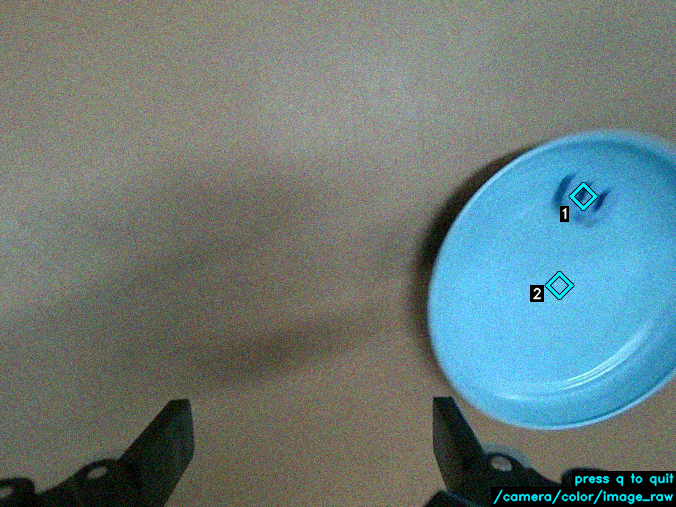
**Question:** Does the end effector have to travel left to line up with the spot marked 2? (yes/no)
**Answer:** no

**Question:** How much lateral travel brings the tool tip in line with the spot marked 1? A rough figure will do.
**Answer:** right by 0.17 meters

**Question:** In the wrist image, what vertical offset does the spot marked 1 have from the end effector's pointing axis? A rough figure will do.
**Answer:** up by 0.09 meters

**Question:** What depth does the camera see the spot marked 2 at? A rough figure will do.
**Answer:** roughly 0.28 meters

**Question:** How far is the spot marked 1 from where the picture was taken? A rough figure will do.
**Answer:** roughly 0.26 meters

